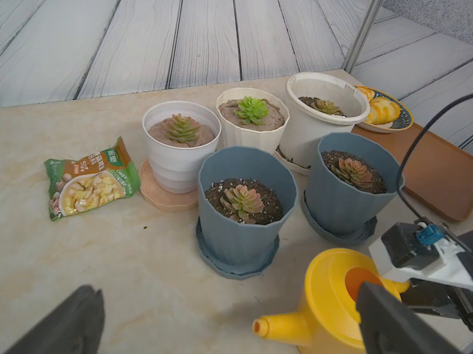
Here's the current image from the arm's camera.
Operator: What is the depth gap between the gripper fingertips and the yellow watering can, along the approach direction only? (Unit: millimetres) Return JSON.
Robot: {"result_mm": 98}
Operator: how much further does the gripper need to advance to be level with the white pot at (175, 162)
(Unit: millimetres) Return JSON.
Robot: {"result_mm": 299}
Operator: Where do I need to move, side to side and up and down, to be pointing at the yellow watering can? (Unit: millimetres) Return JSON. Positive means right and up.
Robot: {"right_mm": 98, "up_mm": -188}
